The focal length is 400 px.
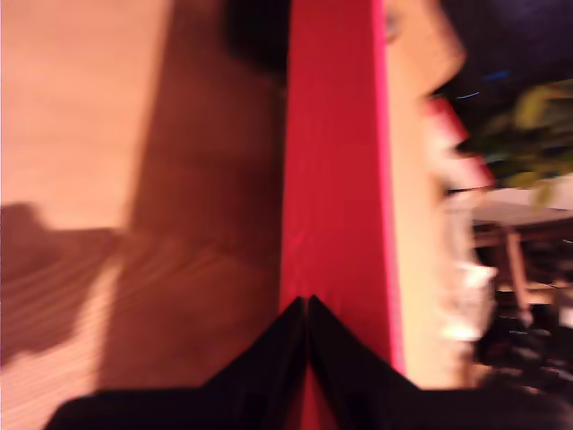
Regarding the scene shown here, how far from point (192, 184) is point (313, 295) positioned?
175 mm

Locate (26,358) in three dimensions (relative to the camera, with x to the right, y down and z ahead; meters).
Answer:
(-0.124, 0.062, 0.187)

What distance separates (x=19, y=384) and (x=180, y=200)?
132 mm

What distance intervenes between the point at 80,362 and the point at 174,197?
4.30 inches

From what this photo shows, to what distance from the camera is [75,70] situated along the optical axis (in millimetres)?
227

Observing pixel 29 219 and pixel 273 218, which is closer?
pixel 29 219

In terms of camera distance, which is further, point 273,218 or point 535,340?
point 535,340

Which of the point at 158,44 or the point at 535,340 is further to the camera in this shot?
the point at 535,340

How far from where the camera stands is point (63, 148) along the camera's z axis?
0.215 meters

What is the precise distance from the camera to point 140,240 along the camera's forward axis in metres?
0.240

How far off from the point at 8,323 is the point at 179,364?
0.095 m

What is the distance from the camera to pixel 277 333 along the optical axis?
10.4cm

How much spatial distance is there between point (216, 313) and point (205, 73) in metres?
0.177

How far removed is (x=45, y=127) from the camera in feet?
0.688

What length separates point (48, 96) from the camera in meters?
0.213

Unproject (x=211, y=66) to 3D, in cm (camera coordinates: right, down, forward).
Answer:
(-6.5, -12.0, 31.2)

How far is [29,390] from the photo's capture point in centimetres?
18.6

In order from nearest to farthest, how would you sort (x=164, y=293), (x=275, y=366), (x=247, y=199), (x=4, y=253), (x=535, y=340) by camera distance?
(x=275, y=366)
(x=4, y=253)
(x=164, y=293)
(x=247, y=199)
(x=535, y=340)

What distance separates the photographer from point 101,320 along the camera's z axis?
215mm

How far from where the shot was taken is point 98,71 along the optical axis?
0.780 ft

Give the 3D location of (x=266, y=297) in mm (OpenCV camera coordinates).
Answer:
(-24, 58, 314)

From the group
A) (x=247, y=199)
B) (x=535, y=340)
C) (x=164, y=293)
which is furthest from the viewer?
(x=535, y=340)

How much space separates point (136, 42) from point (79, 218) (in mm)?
123
